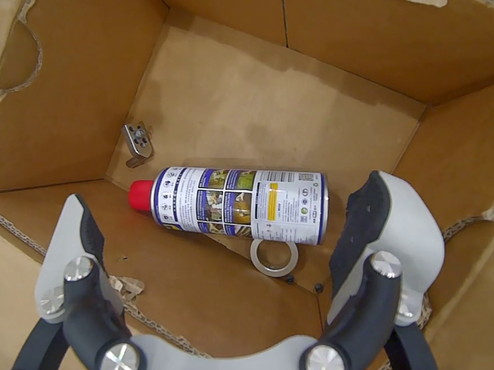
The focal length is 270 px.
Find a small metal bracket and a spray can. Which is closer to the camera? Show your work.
Small metal bracket: pixel (136, 134), depth ≈ 29.8 cm
Spray can: pixel (244, 203), depth ≈ 23.0 cm
Comparison: 23.0 < 29.8
Closer to the camera: spray can
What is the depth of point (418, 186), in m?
0.196
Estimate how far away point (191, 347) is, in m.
0.156
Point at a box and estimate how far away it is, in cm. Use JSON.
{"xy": [279, 30], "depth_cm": 23.8}
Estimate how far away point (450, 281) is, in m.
0.125
